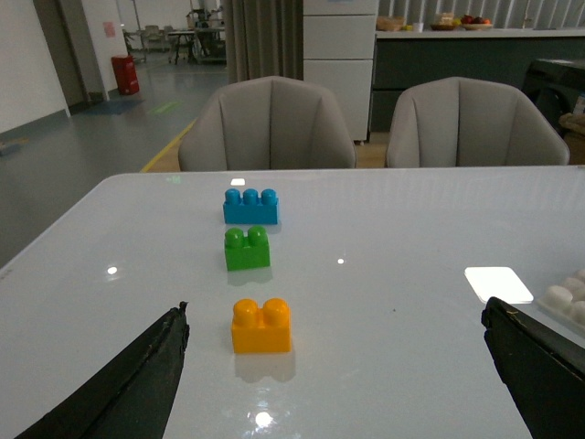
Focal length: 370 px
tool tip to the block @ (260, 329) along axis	199 millimeters
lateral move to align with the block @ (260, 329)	Left: 42 millimeters
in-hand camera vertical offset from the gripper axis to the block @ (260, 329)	Down: 217 millimeters
